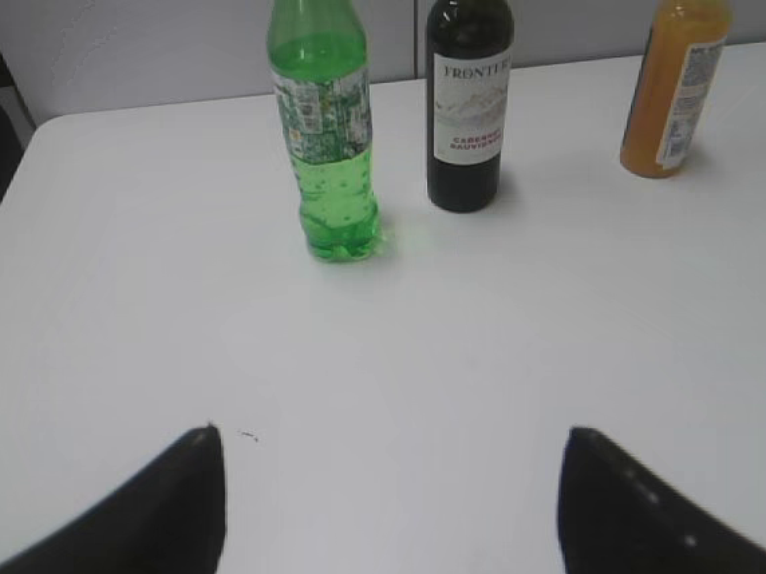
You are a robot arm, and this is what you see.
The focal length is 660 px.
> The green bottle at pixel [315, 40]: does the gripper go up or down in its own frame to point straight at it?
up
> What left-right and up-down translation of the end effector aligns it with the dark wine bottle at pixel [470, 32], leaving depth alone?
0.055 m right; 0.086 m up
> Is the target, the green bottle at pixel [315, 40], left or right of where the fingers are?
left
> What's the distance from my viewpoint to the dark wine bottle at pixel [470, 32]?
0.424 m
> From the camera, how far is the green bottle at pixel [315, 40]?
0.383 m
